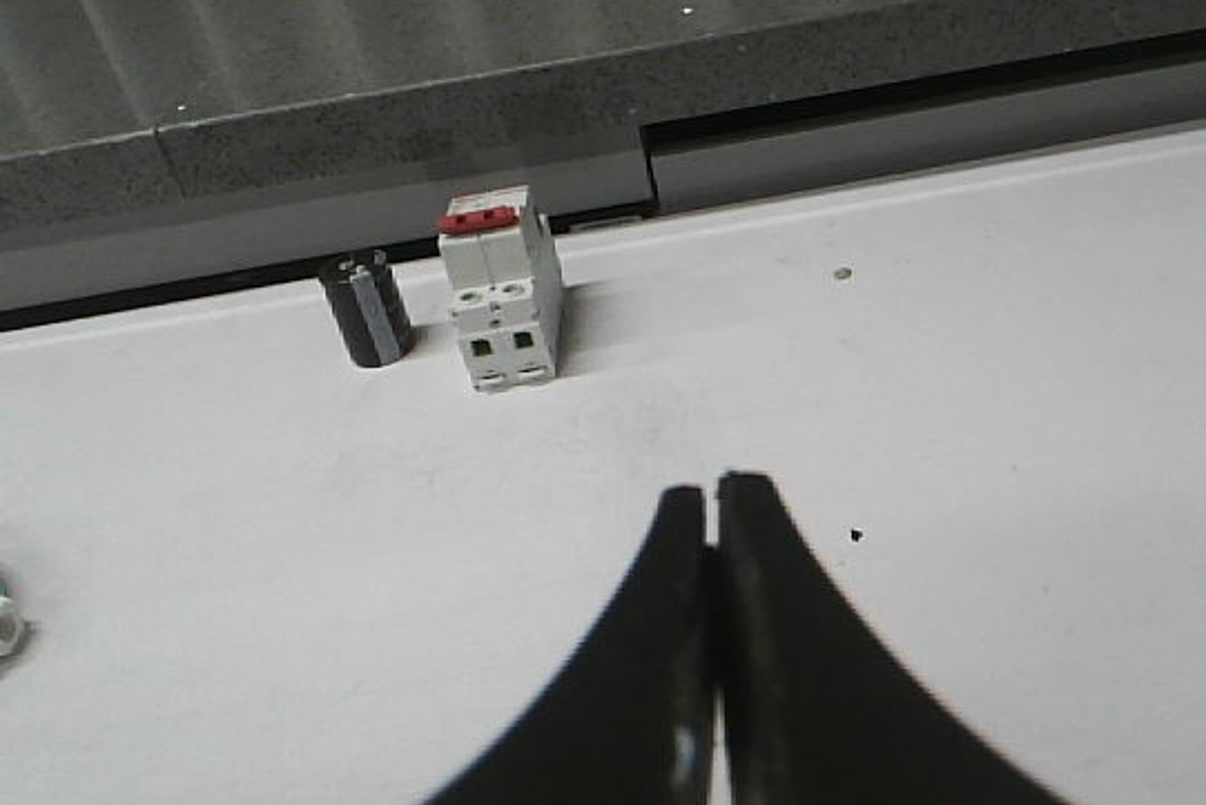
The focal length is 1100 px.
Next: overall length of the black cylinder.
a. 0.319 m
b. 0.095 m
c. 0.052 m
d. 0.174 m

c. 0.052 m

What gripper opening do I need for the black cylinder?
a. 0.018 m
b. 0.028 m
c. 0.075 m
d. 0.046 m

b. 0.028 m

